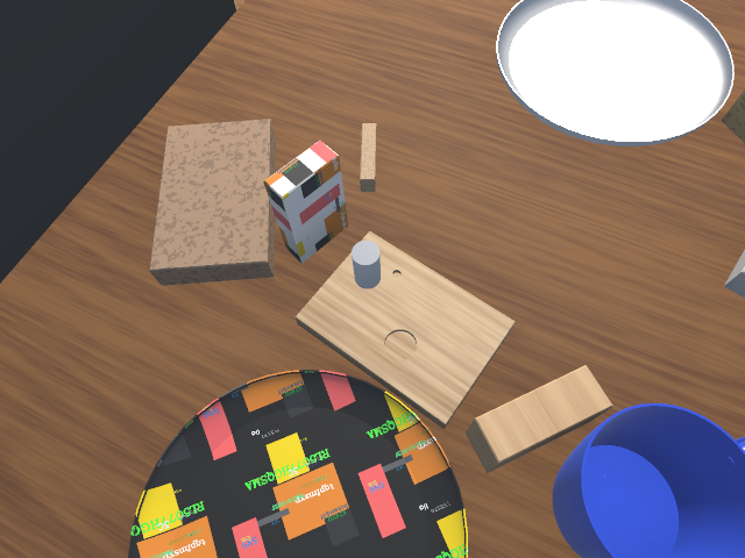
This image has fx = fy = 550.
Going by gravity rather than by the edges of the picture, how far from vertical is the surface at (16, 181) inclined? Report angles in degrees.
0
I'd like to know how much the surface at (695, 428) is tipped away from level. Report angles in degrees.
88
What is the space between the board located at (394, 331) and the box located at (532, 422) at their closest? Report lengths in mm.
12
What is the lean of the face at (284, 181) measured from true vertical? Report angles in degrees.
90
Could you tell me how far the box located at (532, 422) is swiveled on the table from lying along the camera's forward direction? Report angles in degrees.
69
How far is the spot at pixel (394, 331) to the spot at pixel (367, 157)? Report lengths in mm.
140
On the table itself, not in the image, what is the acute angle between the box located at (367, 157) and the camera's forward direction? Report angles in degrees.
5
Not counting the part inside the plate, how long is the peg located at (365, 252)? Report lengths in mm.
34
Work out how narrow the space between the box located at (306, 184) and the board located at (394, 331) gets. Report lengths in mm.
20
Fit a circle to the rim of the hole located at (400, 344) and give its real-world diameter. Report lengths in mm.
21
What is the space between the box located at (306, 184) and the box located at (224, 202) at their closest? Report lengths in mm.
9
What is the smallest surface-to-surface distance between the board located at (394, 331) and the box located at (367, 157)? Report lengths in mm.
42
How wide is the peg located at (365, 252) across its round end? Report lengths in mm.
18
